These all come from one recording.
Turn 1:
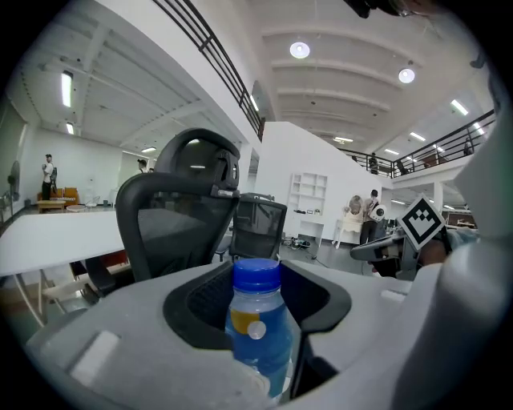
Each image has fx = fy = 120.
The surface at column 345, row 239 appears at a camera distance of 10 ft.
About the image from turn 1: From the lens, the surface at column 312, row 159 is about 11 ft away.
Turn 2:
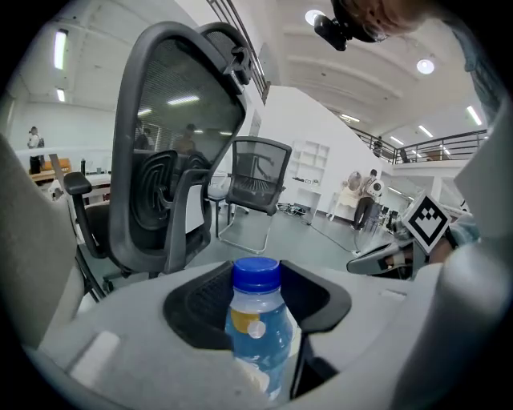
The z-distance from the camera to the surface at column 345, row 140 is 9 ft.
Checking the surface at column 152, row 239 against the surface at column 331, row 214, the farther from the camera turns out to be the surface at column 331, row 214.
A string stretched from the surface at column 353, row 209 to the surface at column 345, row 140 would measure 7 ft.
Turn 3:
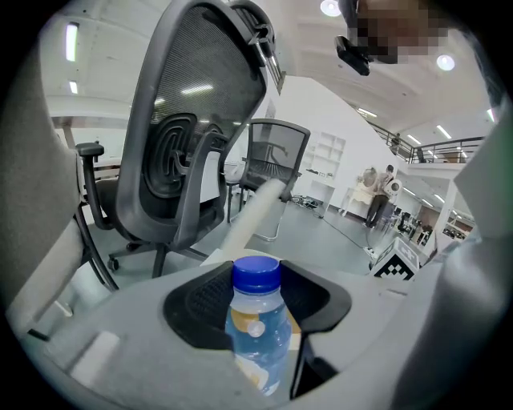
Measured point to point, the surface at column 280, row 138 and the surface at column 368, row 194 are 11 ft apart.
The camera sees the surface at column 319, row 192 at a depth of 11 ft.
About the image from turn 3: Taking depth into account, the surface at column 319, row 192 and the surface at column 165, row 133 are 12 ft apart.
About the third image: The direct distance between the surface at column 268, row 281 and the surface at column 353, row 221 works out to 11 ft.
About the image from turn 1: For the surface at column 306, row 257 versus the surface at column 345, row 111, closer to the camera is the surface at column 306, row 257.
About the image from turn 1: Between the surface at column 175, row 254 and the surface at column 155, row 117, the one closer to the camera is the surface at column 175, row 254.
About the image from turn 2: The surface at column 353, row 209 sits 10 ft from the camera.
